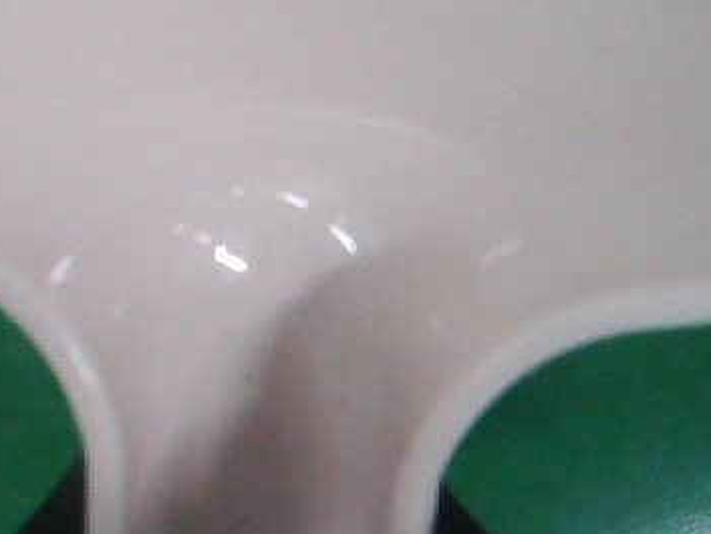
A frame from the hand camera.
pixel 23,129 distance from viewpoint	128 mm.
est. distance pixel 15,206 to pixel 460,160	61 mm.
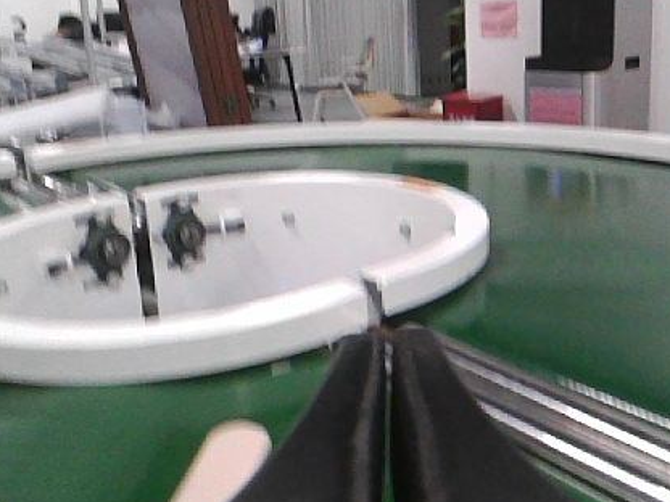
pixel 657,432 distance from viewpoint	531 mm.
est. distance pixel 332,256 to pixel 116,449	642 mm.
